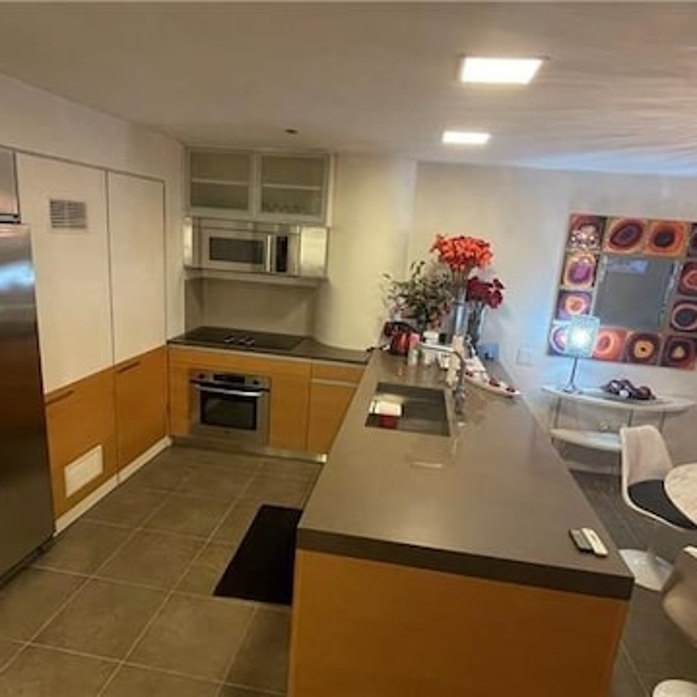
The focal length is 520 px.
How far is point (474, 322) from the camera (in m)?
3.854
